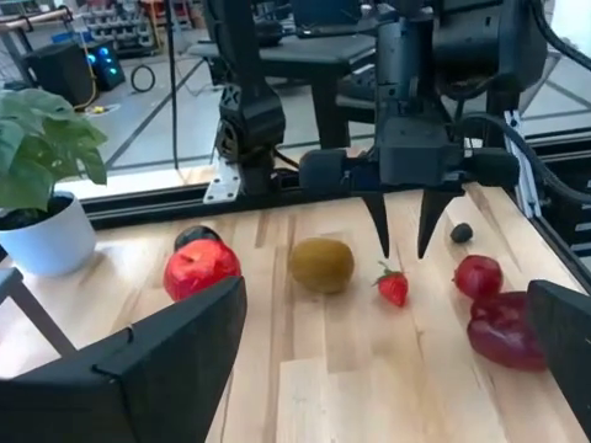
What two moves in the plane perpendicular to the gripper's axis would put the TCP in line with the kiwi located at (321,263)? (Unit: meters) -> 0.043m left / 0.127m down.
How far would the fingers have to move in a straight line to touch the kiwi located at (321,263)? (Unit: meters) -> About 0.316m.
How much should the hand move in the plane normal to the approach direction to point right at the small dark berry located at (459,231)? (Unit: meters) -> 0.122m right / 0.121m down.
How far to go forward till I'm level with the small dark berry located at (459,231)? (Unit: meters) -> About 0.365m.
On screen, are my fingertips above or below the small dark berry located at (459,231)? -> Below.
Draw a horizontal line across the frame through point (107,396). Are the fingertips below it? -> No.
